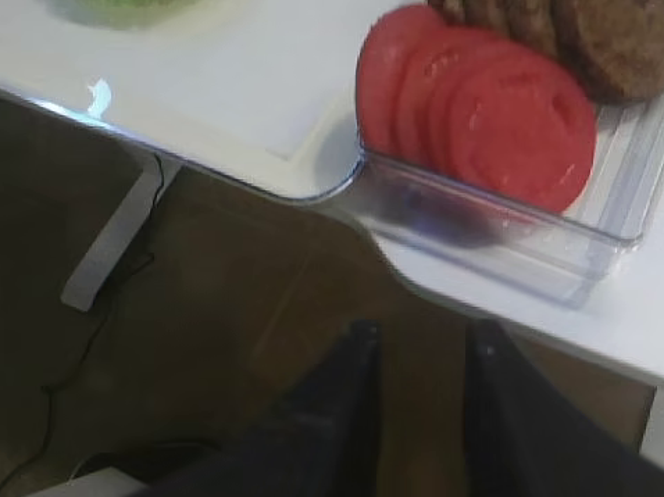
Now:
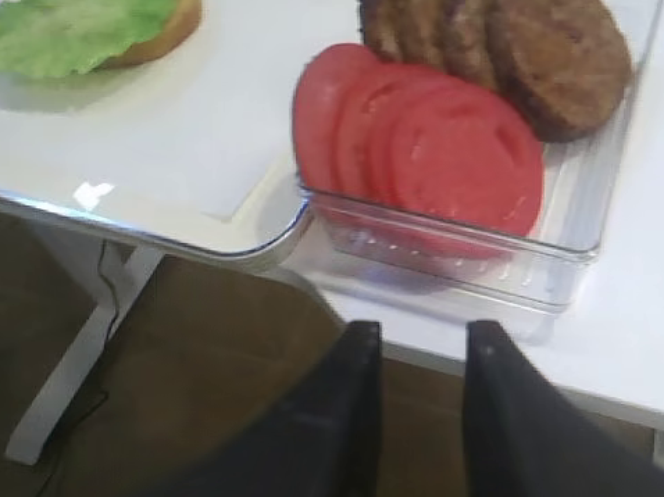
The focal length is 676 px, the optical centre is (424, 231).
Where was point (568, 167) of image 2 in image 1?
[622, 133]
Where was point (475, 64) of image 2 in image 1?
[537, 29]
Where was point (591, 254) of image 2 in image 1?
[631, 242]
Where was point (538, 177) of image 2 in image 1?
[589, 146]
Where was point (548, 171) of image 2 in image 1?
[600, 137]
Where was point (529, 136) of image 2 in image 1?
[585, 101]
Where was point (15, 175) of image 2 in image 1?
[89, 94]
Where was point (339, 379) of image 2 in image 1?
on the gripper
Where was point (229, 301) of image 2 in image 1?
hidden
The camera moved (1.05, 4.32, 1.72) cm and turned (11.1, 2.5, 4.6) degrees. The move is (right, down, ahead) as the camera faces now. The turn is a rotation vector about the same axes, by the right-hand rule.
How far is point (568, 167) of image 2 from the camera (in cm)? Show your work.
In image 1: (622, 133)
Lens distortion: small
Corrected for the turn = (622, 133) rotated by (-11.1, -2.5, -4.6) degrees = (585, 251)
Parallax in y = 251 − 167 = 84 px
Pixels from centre = 251 − 231 = 20 px
Depth = (focal length × move down − pixels from centre × move ahead) ÷ parallax = (676 × 4.32 − 20 × 1.72) ÷ 84 = (2920.32 − 34.4) ÷ 84 = 2885.92 ÷ 84 = 34.4 cm
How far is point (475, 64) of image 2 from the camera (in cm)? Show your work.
In image 1: (537, 29)
Lens distortion: small
Corrected for the turn = (537, 29) rotated by (-11.1, -2.5, -4.6) degrees = (492, 159)
Parallax in y = 159 − 64 = 95 px
Pixels from centre = 159 − 231 = -72 px
Depth = (focal length × move down − pixels from centre × move ahead) ÷ parallax = (676 × 4.32 − (-72) × 1.72) ÷ 95 = (2920.32 − (-123.84)) ÷ 95 = 3044.16 ÷ 95 = 32.0 cm
